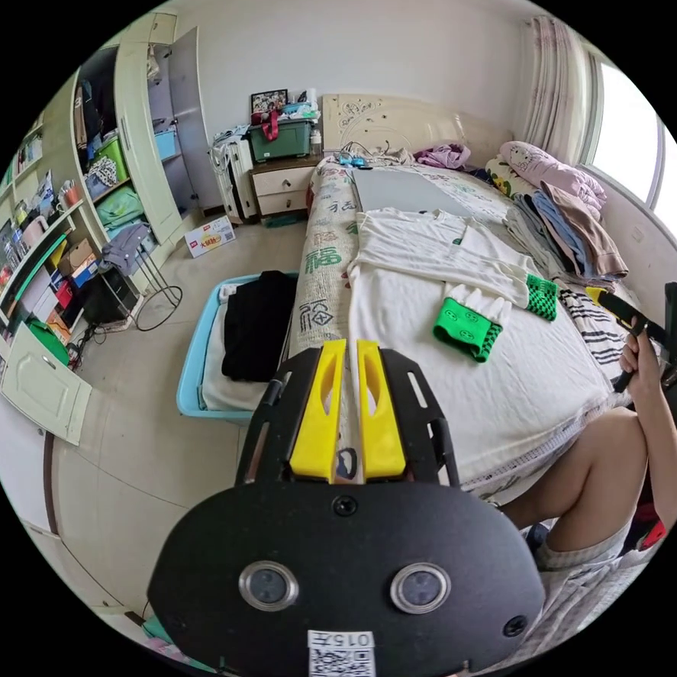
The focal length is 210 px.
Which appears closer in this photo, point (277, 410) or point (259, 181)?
point (277, 410)

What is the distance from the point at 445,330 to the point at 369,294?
6.38 inches

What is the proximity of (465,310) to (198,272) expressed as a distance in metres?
1.693

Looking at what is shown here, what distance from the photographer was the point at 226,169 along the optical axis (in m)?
1.241

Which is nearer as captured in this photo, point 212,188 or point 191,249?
point 191,249

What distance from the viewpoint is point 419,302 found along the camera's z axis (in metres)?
0.379

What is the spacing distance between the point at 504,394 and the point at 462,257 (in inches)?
14.24

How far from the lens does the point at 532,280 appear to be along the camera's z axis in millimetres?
368

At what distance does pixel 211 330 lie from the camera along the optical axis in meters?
0.708

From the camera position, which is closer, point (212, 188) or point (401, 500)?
point (401, 500)

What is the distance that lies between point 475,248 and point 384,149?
5.051 feet

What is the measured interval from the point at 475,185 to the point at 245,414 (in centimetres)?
188.5

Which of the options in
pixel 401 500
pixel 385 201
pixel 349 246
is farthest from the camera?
pixel 385 201

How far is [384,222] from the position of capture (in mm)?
586

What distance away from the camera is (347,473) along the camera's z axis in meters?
0.223

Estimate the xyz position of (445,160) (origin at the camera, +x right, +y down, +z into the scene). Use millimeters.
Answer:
(911, -1564, 1328)

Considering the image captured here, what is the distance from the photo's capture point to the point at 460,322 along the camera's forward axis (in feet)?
1.033

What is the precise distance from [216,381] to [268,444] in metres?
0.637

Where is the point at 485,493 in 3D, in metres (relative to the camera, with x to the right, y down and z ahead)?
(0.248, 0.268, 0.252)

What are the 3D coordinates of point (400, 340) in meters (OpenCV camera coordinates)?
(0.098, 0.002, 0.330)

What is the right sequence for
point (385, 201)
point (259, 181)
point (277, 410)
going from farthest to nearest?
point (259, 181) → point (385, 201) → point (277, 410)

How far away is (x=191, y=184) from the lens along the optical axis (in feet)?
5.408

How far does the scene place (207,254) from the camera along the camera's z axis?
1490mm
